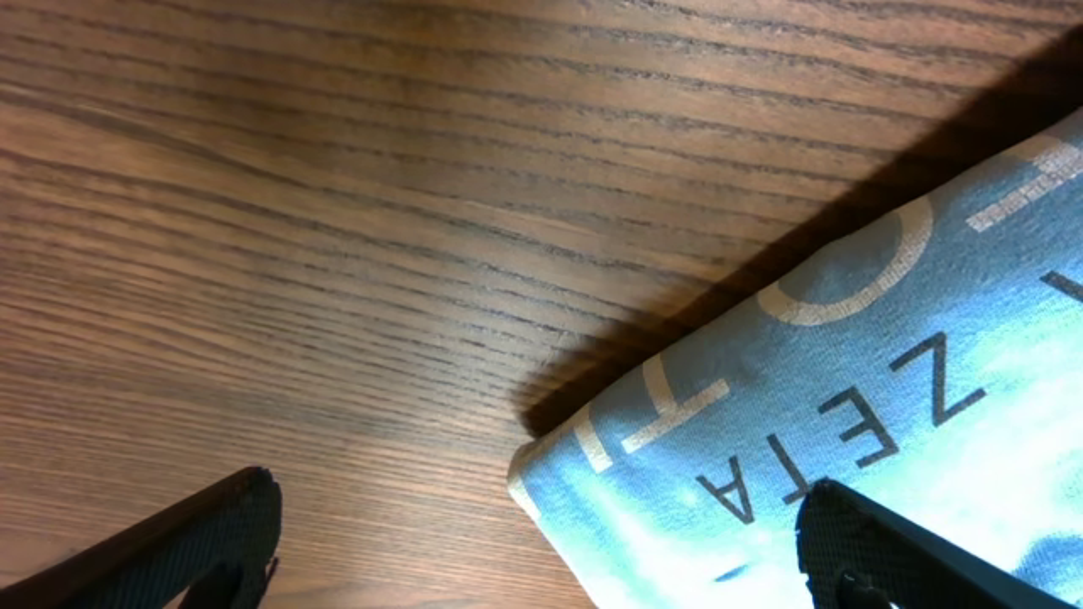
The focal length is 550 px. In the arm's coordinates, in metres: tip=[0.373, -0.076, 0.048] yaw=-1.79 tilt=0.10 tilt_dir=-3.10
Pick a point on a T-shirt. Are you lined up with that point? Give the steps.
T-shirt: pixel (885, 378)
Spot straight below the gripper: (534, 318)
Offset right in the picture ≈ 0.080 m
Offset up in the picture ≈ -0.001 m
Picture right, in the arm's axes = (cos(yaw), sin(yaw)) = (cos(-1.79), sin(-1.79)) = (-0.217, -0.976)
Picture up, in the arm's axes = (-sin(yaw), cos(yaw)) = (0.976, -0.217)
Move = offset right · picture right + offset up · picture up = 0.080 · (-0.217, -0.976) + (-0.001) · (0.976, -0.217) = (-0.018, -0.078) m
Target = tip + move = (0.373, -0.076) + (-0.018, -0.078) = (0.355, -0.154) m
Length of the move = √((-0.018)² + (-0.078)²) = 0.080 m
Lined up (within 0.02 m)? 0.080 ≥ 0.02, so no
